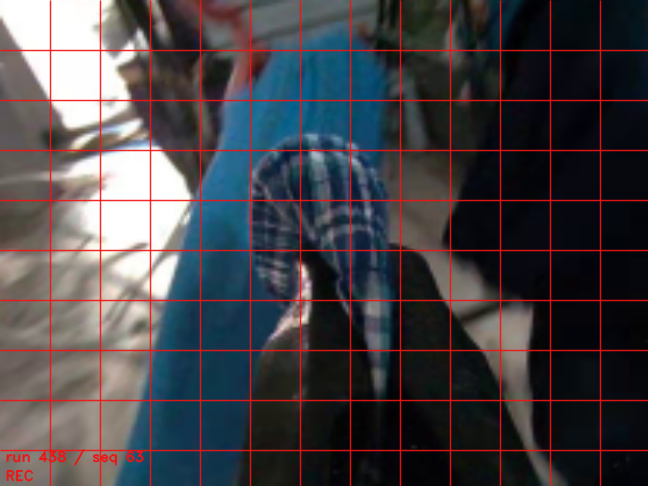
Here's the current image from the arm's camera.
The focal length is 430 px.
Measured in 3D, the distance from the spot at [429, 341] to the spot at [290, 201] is 4 cm.
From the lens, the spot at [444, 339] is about 6 cm away.
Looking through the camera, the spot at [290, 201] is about 8 cm away.
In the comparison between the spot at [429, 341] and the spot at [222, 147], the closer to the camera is the spot at [429, 341].
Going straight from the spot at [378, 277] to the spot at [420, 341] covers 1 cm.
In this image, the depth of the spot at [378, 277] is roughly 6 cm.
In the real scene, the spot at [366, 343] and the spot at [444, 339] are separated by 1 cm, point to point.
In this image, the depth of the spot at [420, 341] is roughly 6 cm.
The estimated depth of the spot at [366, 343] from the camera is 6 cm.
